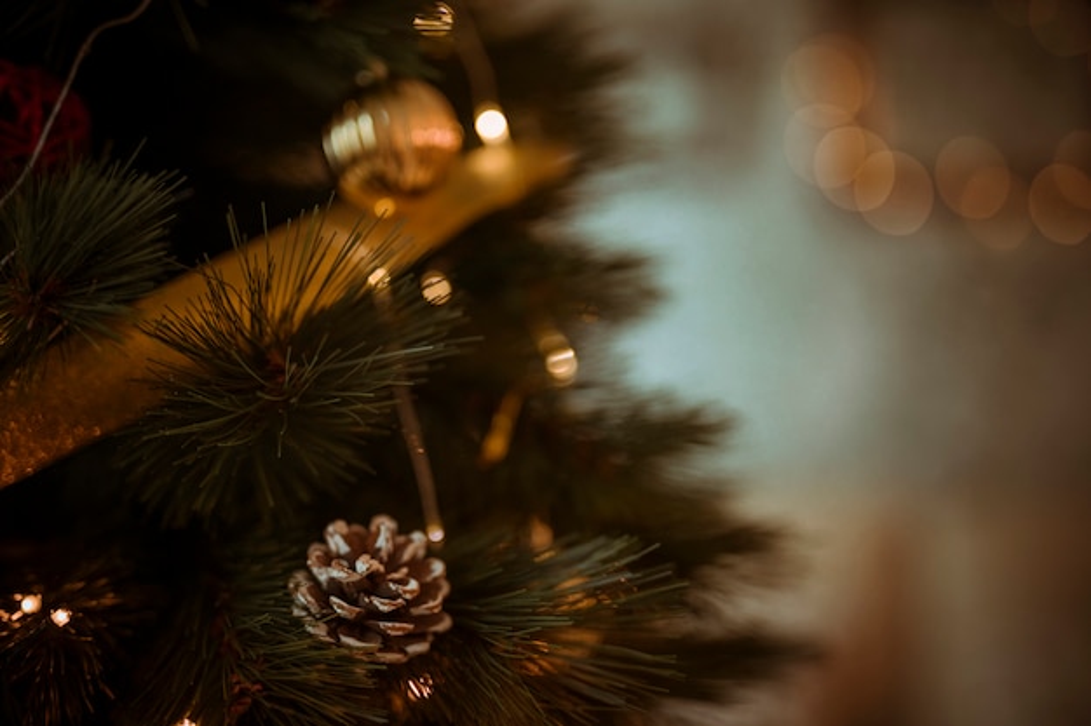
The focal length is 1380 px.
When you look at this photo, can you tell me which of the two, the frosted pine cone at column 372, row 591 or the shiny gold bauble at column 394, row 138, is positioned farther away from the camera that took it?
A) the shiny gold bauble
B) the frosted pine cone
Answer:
A
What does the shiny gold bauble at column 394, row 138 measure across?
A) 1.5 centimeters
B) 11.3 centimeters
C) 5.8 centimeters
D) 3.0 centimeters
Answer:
C
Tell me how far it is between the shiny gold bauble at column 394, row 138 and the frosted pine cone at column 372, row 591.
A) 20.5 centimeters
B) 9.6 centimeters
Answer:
A
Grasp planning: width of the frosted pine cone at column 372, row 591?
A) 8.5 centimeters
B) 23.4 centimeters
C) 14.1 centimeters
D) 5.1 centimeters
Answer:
D
